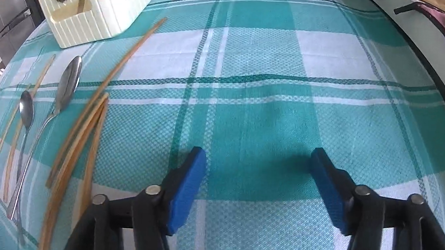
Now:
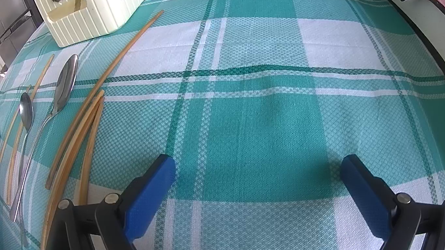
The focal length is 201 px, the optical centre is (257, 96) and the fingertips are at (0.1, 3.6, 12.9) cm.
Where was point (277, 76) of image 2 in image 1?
[277, 84]
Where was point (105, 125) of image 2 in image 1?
[110, 127]
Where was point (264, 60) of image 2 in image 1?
[264, 69]
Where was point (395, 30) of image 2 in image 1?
[389, 42]
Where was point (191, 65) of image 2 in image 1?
[195, 72]
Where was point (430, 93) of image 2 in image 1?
[421, 102]
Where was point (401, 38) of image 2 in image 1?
[394, 49]
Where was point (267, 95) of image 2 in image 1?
[268, 102]
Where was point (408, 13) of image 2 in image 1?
[402, 25]
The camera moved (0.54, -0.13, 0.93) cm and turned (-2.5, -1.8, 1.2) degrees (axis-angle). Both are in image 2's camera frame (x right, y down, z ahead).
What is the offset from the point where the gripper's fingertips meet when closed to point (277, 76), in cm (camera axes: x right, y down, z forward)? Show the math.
Same point in image 1: (277, 84)
Lens distortion: small
Corrected for the turn = (277, 84) rotated by (2.5, 1.8, -1.2) degrees = (283, 75)
Disparity in x = 283 - 277 = 6 px, too small to triangulate
Depth by eye ≈ 15.0 cm
Right of the camera = (x - centre x) × depth / focal length = (277 - 257) × 15.0 / 201 = 1.5 cm
Down from the camera = (y - centre y) × depth / focal length = (76 - 96) × 15.0 / 201 = -1.5 cm
Offset = (right, down, depth) - fingertips = (1.5, -1.5, 15.0) - (0.1, 3.6, 12.9) = (1.4, -5.1, 2.1) cm
Is that point where the fingertips would close? no
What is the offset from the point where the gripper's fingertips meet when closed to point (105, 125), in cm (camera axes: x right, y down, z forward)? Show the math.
Same point in image 1: (110, 127)
Lens distortion: too large to triangulate
Depth by eye ≈ 12.3 cm
Right of the camera ≈ -11.9 cm
Down from the camera ≈ 2.3 cm
Offset = (right, down, depth) - fingertips = (-11.9, 2.3, 12.3) - (0.1, 3.6, 12.9) = (-12.0, -1.3, -0.6) cm
Is that point where the fingertips would close? no
